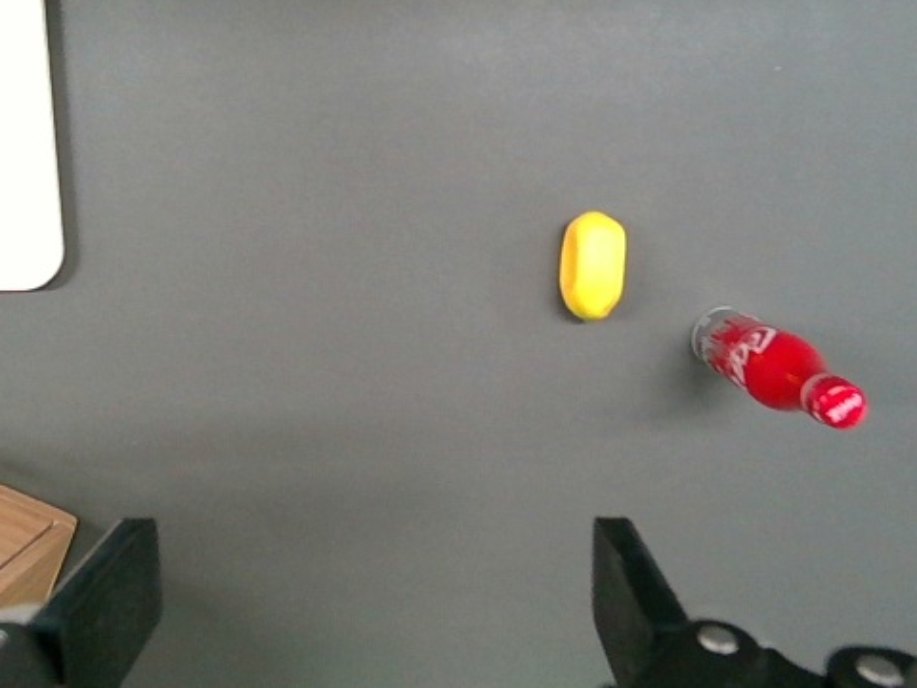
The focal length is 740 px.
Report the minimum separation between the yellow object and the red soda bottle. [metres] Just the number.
0.07
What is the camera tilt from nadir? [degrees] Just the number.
12
